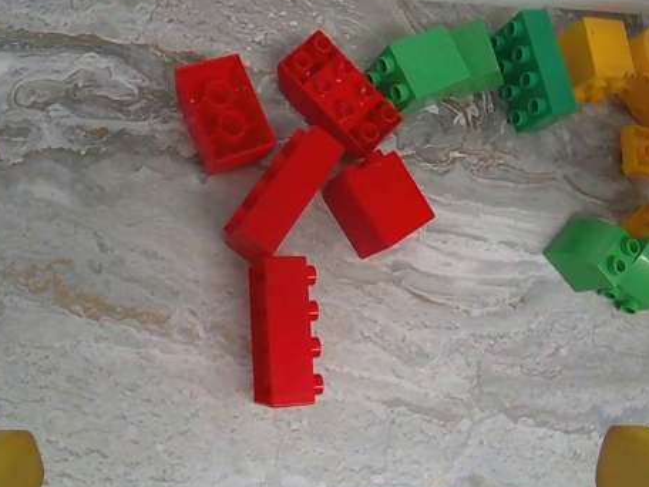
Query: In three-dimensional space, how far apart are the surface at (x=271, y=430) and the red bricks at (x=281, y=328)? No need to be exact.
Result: 5cm
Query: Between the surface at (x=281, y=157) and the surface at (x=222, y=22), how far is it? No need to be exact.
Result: 9cm
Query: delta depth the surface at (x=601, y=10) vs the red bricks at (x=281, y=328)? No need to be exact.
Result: 12cm
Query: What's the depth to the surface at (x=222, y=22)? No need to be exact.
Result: 29cm
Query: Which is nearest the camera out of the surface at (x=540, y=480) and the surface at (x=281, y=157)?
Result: the surface at (x=281, y=157)
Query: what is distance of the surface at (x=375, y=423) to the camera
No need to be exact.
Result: 27cm
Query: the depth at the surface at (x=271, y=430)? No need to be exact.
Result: 26cm
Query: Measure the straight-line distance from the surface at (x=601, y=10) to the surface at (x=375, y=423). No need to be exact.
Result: 29cm
